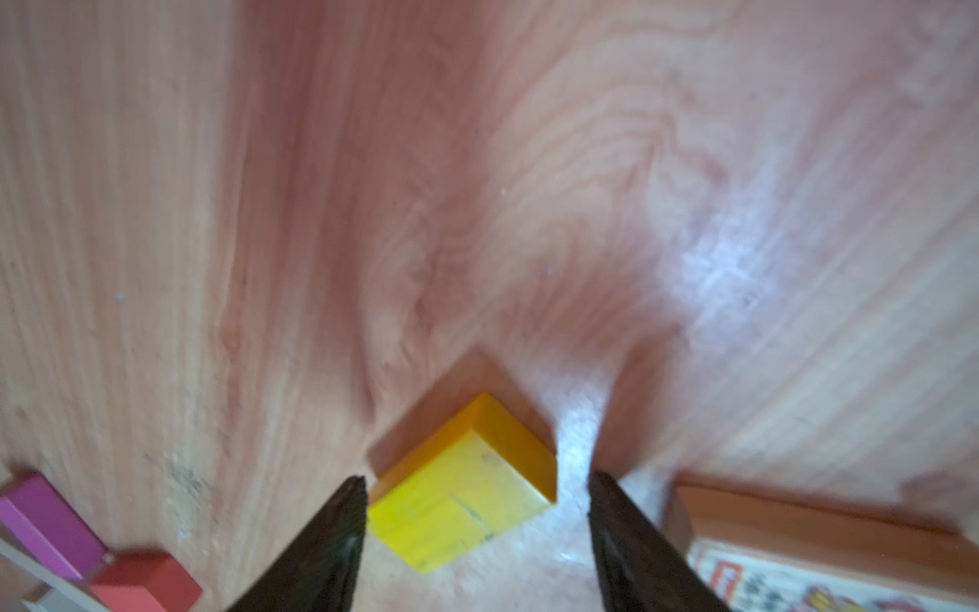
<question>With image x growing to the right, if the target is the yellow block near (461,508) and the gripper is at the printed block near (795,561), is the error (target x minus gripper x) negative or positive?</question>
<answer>negative</answer>
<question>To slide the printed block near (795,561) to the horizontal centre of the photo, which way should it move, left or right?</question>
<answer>left</answer>
